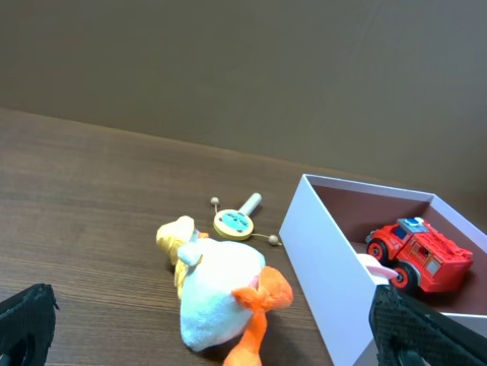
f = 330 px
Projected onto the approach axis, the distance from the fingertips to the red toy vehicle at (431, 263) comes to 20.7 cm.
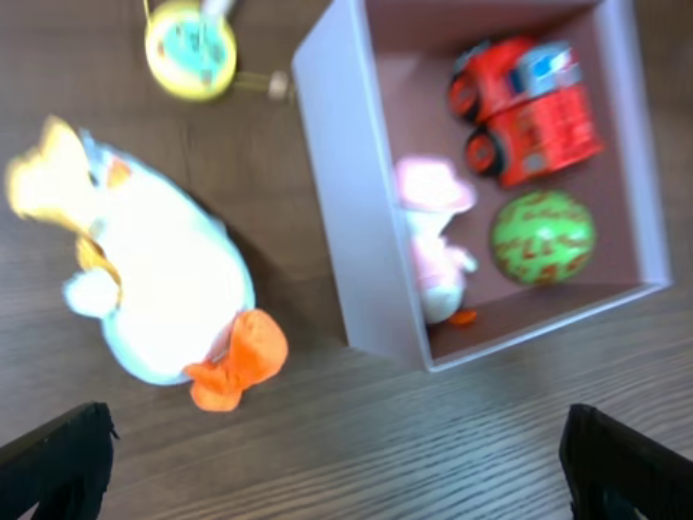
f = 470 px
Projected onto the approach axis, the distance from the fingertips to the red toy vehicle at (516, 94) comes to 24.8 cm.
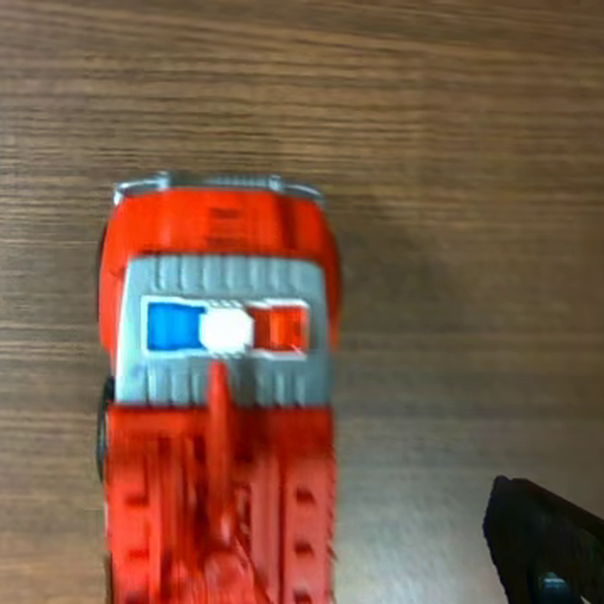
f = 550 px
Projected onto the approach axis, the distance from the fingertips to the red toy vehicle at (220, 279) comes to 2.4 cm.
